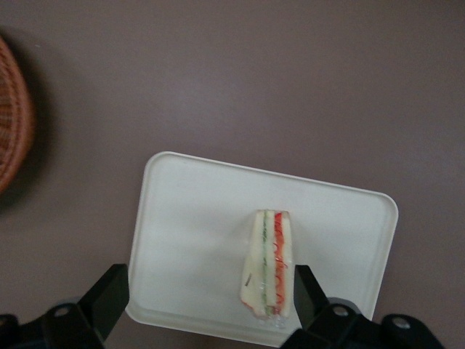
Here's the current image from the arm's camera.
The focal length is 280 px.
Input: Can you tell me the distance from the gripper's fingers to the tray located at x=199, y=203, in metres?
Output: 0.260 metres.
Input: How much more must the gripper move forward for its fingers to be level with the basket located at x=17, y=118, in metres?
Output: 0.210 metres.
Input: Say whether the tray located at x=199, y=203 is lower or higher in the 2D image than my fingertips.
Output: Higher.
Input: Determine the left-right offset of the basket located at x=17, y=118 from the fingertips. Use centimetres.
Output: Left: 26.1 centimetres.
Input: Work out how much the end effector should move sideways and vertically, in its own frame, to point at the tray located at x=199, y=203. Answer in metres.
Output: Left: 0.039 metres, down: 0.027 metres.
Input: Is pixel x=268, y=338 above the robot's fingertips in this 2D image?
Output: No.
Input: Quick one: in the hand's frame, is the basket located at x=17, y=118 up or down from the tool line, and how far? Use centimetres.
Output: Up: 9.5 centimetres.
